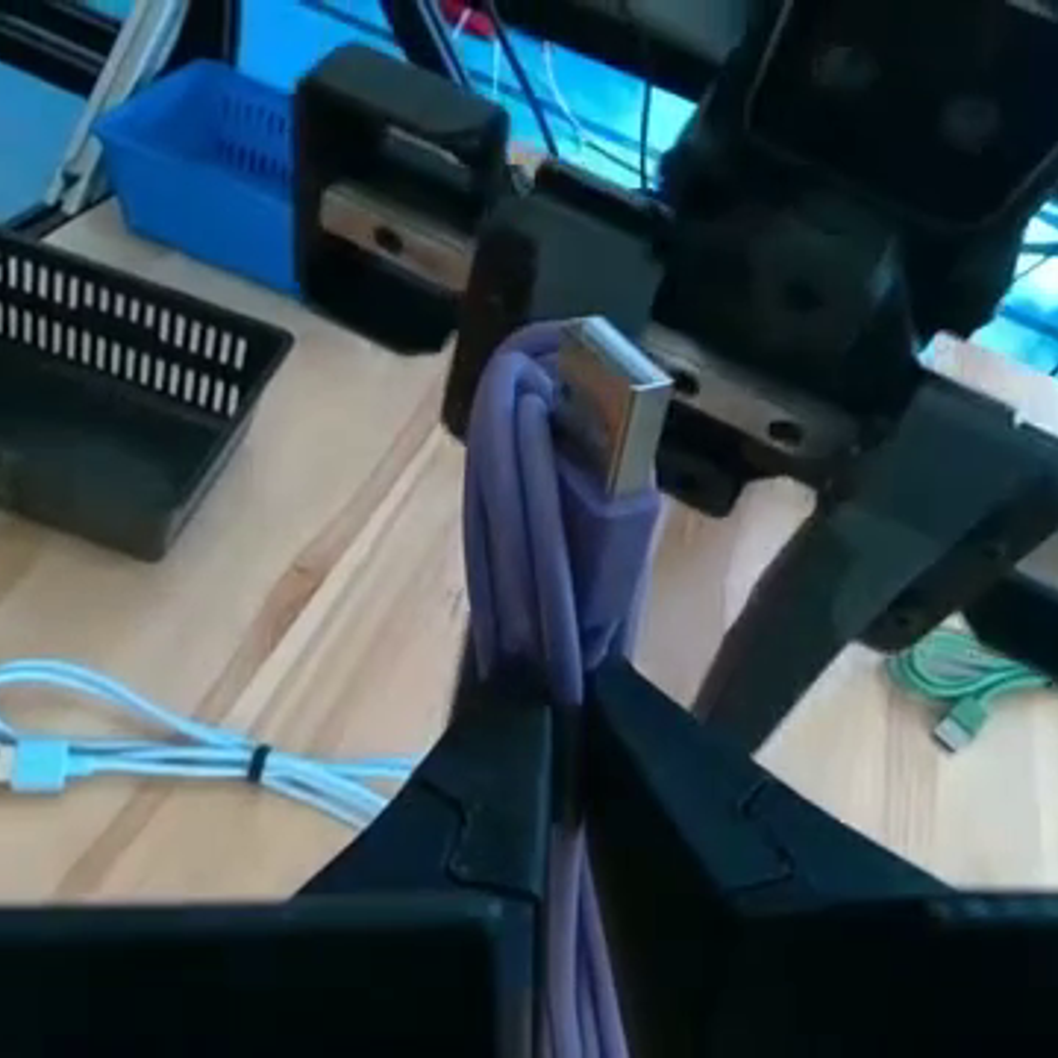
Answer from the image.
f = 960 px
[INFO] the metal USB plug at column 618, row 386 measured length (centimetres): 1.7
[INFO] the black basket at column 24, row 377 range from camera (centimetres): 41.1
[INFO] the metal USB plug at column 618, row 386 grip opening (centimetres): 1.1
